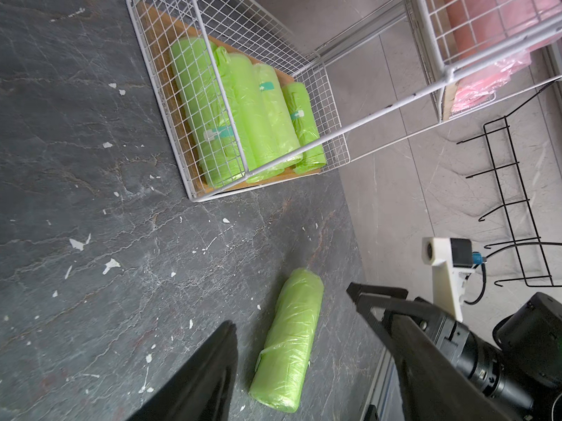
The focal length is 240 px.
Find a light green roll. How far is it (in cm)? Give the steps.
Location: (222, 167)
Endpoints: (187, 116), (224, 106)
Apparent size = sqrt((224 - 187)^2 + (116 - 106)^2) = 38 px
Real size ≈ 3.6 cm
Distance = focal length * real size / apparent size = 240 * 3.6 / 38 = 22.7 cm
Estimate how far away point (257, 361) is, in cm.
25.7
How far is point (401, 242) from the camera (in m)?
0.62
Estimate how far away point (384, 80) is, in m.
0.61
